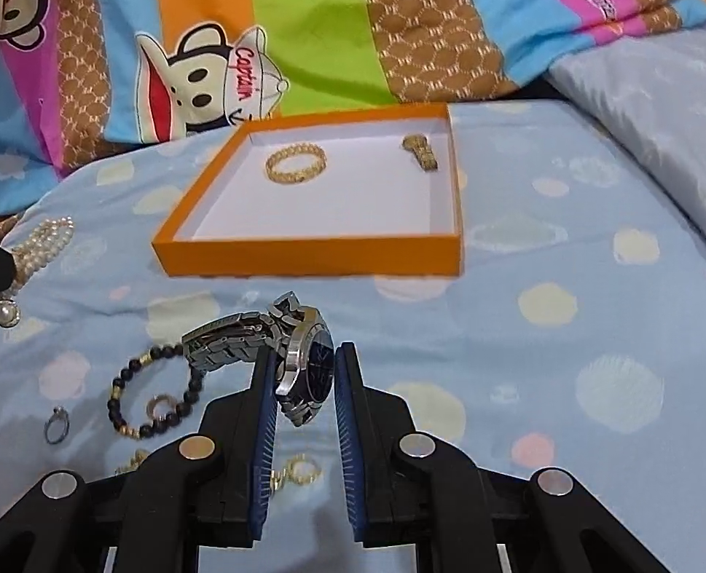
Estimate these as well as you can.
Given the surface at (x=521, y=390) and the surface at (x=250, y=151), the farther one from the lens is the surface at (x=250, y=151).
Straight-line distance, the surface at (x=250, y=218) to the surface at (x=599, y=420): 28.3 cm.
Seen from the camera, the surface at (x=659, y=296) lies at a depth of 22.7 cm.
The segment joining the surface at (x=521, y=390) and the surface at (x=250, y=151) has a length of 35.3 cm.
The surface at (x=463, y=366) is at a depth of 22.2 cm.
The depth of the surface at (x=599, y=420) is 18.4 cm.
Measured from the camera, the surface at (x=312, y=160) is 39.9 cm away.
